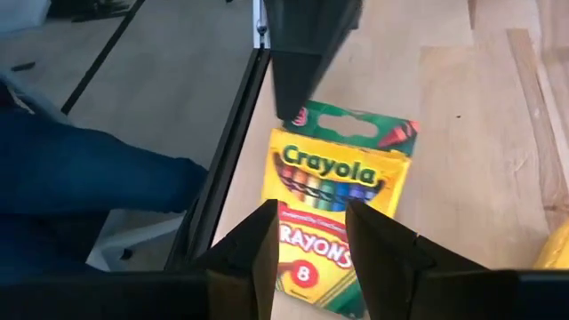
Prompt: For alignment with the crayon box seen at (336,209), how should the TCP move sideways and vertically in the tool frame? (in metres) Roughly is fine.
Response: Right 0.01m and down 0.02m.

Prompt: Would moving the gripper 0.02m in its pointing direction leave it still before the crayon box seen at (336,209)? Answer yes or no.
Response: Yes.

